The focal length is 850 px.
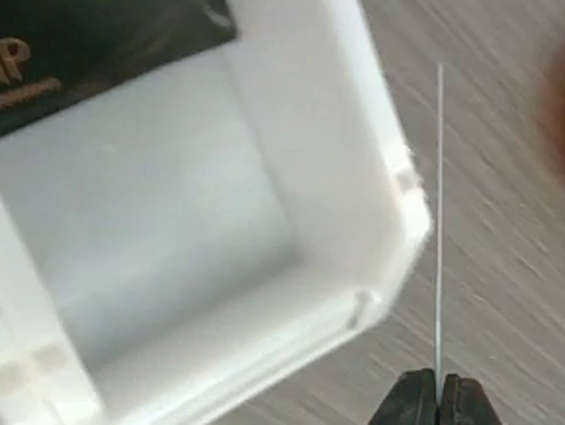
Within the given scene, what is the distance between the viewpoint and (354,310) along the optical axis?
294 millimetres

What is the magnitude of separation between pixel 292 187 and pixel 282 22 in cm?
6.6

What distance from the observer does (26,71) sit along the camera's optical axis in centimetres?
24.9

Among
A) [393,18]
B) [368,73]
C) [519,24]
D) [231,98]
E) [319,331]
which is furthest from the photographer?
[519,24]

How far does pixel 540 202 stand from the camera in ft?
1.269

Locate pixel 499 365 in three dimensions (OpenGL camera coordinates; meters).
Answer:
(0.101, -0.071, -0.379)

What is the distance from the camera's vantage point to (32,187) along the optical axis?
0.285 m

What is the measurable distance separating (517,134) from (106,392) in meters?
0.213

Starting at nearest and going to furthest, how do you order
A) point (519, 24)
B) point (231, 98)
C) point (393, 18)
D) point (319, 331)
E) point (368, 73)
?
point (368, 73) → point (319, 331) → point (231, 98) → point (393, 18) → point (519, 24)

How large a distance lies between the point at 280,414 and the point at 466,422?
0.757 feet

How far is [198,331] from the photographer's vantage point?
0.288 metres

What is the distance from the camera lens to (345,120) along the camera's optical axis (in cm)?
26.6

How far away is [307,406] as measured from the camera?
33.5cm

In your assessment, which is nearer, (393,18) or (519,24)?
(393,18)

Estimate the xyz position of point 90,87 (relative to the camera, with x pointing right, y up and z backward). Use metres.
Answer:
(-0.052, 0.035, -0.258)

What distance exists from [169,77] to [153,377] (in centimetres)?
10.1

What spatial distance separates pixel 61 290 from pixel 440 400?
7.72 inches

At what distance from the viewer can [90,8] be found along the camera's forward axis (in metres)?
0.255

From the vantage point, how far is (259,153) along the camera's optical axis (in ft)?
1.040

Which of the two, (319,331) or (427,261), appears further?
(427,261)

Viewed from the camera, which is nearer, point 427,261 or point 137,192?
point 137,192

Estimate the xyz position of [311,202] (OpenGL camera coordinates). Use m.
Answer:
(0.012, 0.003, -0.308)

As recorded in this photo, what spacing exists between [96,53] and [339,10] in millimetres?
70
